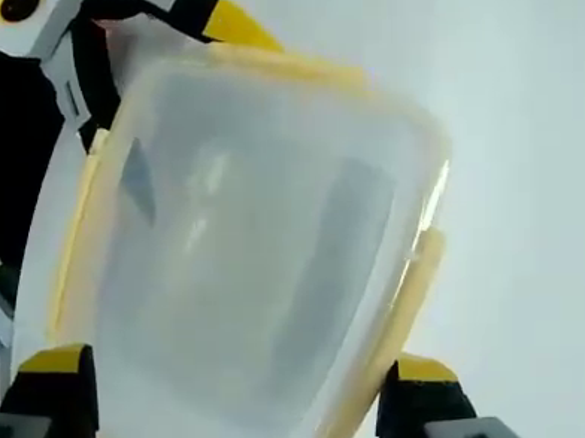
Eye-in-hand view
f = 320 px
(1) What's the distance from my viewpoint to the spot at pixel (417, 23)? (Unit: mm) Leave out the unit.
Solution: 188
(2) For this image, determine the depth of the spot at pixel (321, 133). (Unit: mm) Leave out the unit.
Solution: 190
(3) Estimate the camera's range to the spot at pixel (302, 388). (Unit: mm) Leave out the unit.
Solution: 177
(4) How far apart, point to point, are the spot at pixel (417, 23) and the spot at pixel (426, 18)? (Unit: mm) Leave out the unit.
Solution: 11
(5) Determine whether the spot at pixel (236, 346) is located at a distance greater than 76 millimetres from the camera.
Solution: Yes
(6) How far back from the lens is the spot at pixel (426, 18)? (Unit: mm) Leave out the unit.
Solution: 188
